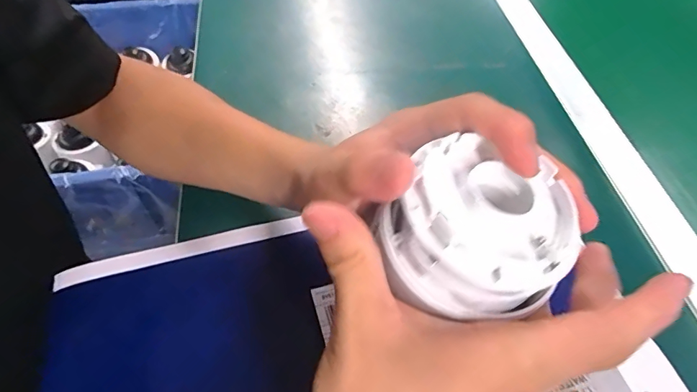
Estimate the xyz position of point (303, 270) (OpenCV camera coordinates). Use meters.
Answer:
(-0.030, 0.050, 0.297)

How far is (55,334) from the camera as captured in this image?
0.272m

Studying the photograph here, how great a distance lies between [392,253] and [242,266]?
164 mm

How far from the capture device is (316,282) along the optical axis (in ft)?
0.957

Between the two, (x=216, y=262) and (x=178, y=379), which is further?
(x=216, y=262)

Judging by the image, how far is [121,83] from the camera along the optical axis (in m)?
0.321

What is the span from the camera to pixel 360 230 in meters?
0.160

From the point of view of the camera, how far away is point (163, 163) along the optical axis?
0.312m

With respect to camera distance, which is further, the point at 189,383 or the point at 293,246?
the point at 293,246

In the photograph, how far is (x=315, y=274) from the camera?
0.968 ft

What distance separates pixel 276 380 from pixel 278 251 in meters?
0.085

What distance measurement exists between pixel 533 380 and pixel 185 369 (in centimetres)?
20.2

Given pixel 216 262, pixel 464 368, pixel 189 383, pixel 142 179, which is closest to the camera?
pixel 464 368

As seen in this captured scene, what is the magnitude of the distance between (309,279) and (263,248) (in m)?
0.041

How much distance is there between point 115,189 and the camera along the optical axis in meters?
0.587

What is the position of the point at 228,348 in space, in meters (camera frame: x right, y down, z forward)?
(-0.074, 0.094, 0.271)

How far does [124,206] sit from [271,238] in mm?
409

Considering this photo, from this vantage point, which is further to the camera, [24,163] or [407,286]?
[24,163]

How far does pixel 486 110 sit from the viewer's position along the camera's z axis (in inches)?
6.78

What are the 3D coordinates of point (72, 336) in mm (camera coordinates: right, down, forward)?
(-169, 86, 270)

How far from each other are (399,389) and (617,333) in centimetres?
7.3

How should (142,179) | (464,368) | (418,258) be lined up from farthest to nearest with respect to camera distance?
(142,179) > (418,258) > (464,368)

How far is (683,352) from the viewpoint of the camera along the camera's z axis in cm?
26.5
